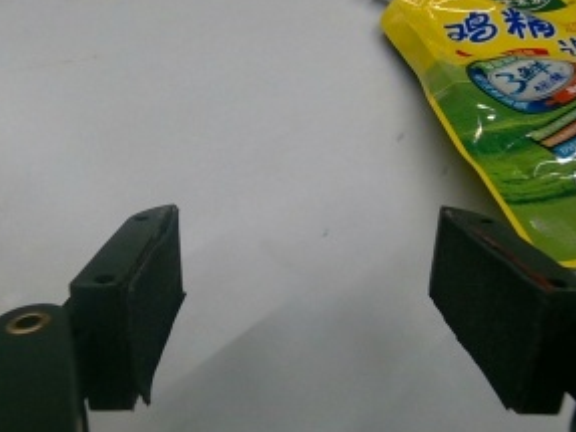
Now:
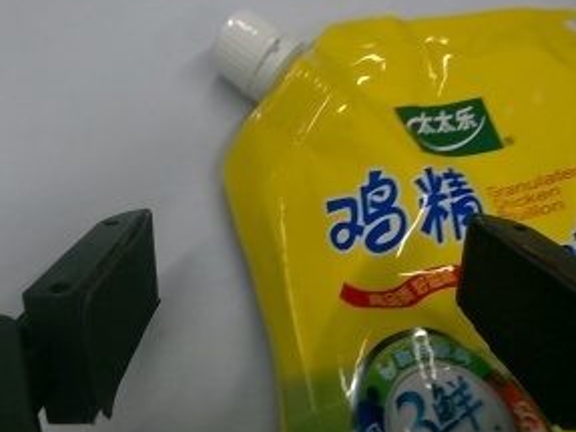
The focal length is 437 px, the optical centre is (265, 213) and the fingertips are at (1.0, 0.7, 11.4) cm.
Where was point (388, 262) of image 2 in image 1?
[486, 45]
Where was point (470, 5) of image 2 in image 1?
out of view
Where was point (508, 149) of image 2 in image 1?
[571, 6]
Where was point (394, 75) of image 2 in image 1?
out of view
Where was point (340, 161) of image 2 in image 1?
[449, 9]
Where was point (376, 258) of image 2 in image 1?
[478, 44]
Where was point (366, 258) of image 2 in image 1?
[471, 44]
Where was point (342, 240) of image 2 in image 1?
[455, 37]
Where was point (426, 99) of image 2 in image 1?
out of view
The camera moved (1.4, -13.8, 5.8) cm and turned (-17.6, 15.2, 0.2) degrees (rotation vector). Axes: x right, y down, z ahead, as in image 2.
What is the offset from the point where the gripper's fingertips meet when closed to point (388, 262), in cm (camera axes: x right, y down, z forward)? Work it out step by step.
Match in image 1: (486, 45)
Lens distortion: small
Without the rotation = (486, 45) rotated by (17.6, -15.2, -0.2) degrees = (379, -108)
Disparity in y = -108 − 262 = -370 px
Pixels from centre = -108 − 213 = -321 px
Depth = (focal length × move down − pixels from centre × move ahead) ÷ disparity = (437 × (-13.8) − (-321) × 5.8) ÷ (-370) = (-6030.6 − (-1861.8)) ÷ (-370) = -4168.8 ÷ (-370) = 11.3 cm
Right of the camera = (x − centre x) × depth ÷ focal length = (388 − 265) × 11.3 ÷ 437 = 3.2 cm
Down from the camera = (y − centre y) × depth ÷ focal length = (262 − 213) × 11.3 ÷ 437 = 1.3 cm
Offset = (right, down, depth) − fingertips = (3.2, 1.3, 11.3) − (1.0, 0.7, 11.4) = (2.2, 0.6, -0.1) cm
Is that point where the fingertips would close? maybe
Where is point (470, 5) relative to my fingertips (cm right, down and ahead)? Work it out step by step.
Match in image 1: out of view, so can't triangulate
Estimated depth ≈ 16.7 cm
Right of the camera = (x − centre x) × depth ÷ focal length = (470 − 265) × 16.7 ÷ 437 = 7.8 cm
Down from the camera = (y − centre y) × depth ÷ focal length = (5 − 213) × 16.7 ÷ 437 = -7.9 cm
Offset = (right, down, depth) − fingertips = (7.8, -7.9, 16.7) − (1.0, 0.7, 11.4) = (6.8, -8.6, 5.3) cm
Is that point where the fingertips would close? no
